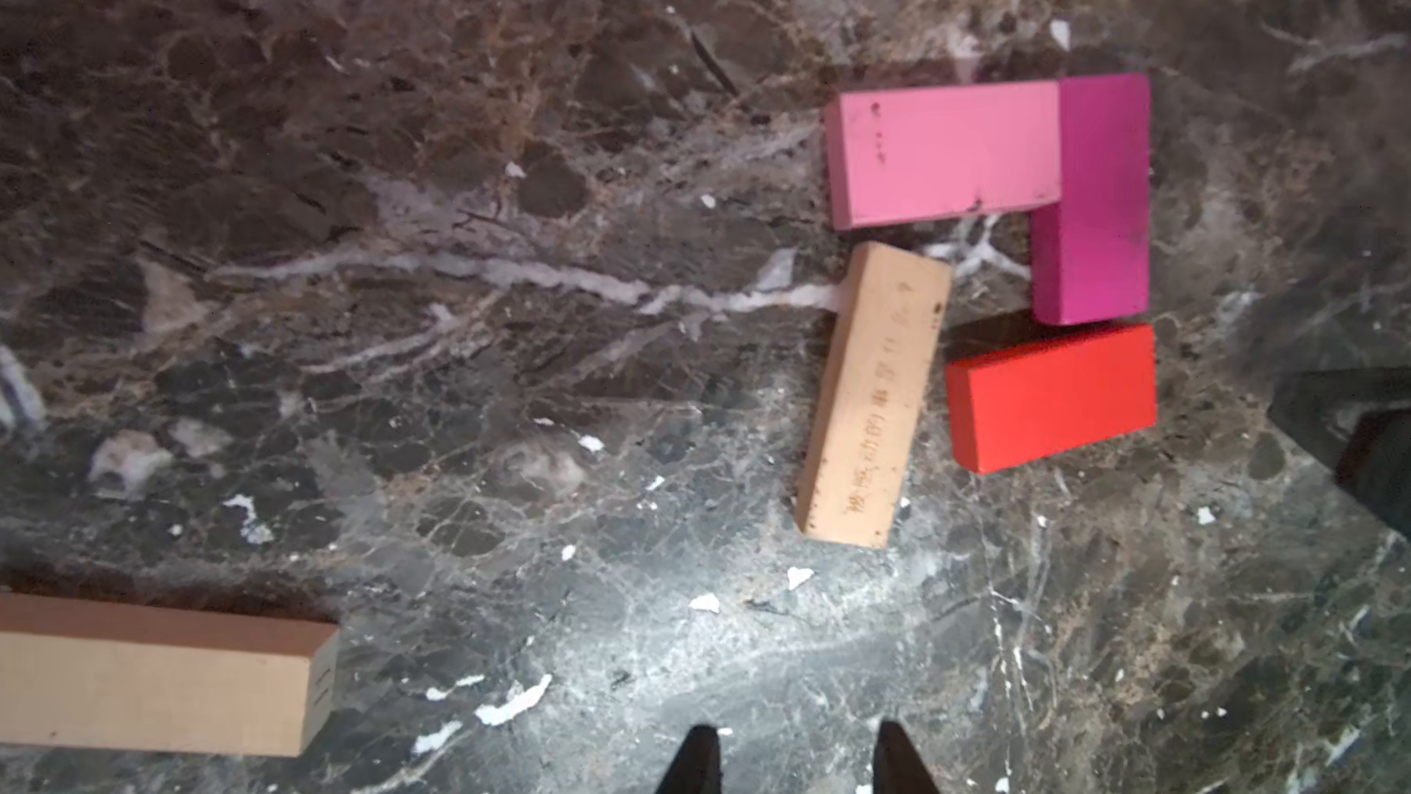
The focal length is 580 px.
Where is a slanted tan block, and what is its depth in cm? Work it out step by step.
Location: (879, 395)
Edge pixels: (821, 385), (921, 408)
Size in pixels = √((921 - 821)² + (408 - 385)²) = 103 px
Real size ≈ 2.8 cm
Distance from the camera = focal length × real size / size in pixels = 580 × 2.8 / 103 = 15.8 cm
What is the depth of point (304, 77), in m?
0.13
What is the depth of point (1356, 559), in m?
0.23
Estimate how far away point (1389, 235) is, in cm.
20.4
